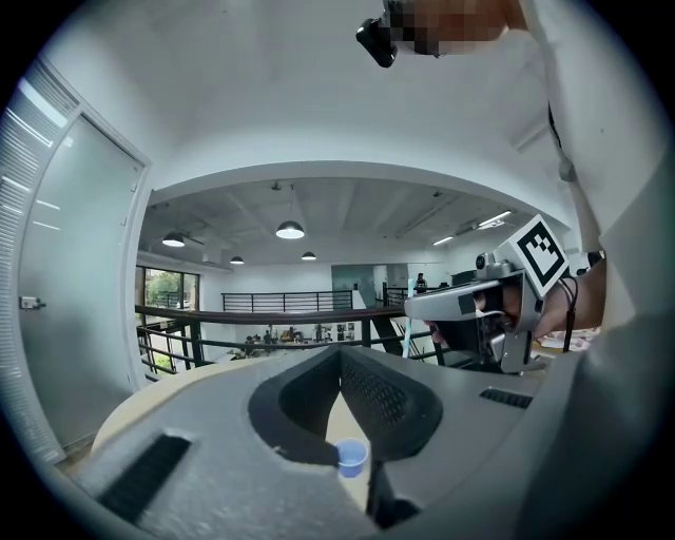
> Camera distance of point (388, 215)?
522.5 centimeters.
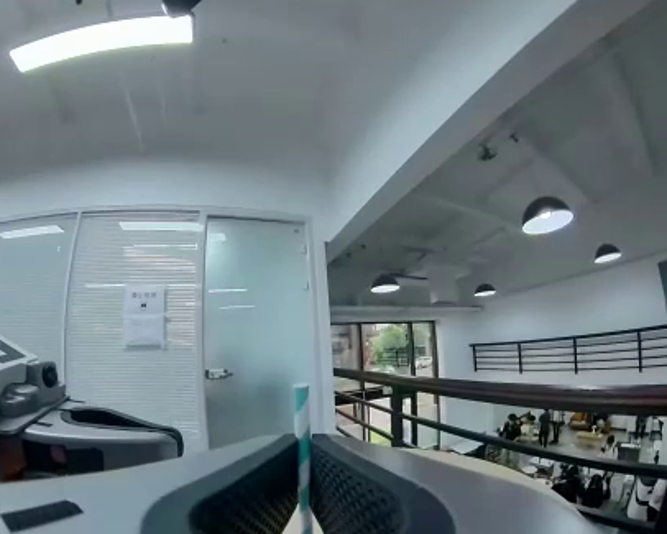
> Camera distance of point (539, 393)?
66.4 centimeters.
